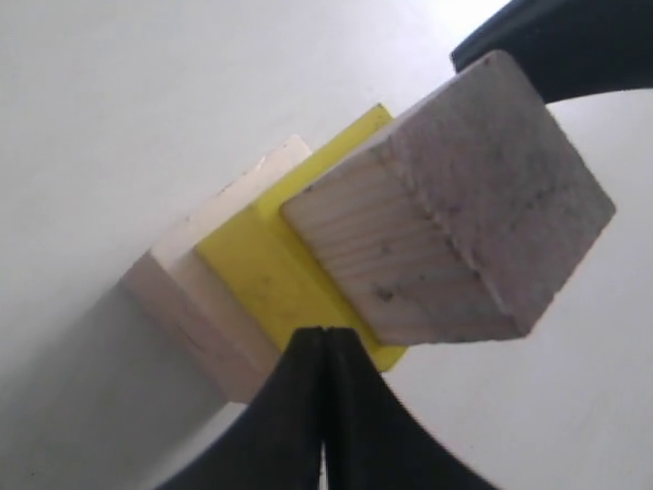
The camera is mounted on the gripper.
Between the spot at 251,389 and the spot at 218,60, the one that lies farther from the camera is the spot at 218,60.
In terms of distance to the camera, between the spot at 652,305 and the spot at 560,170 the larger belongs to the spot at 652,305.
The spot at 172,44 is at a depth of 11.3 in.
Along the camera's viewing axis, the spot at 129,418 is 9.6 in out.
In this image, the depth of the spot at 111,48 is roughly 10.7 in.
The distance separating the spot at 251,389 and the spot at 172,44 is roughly 7.3 in.
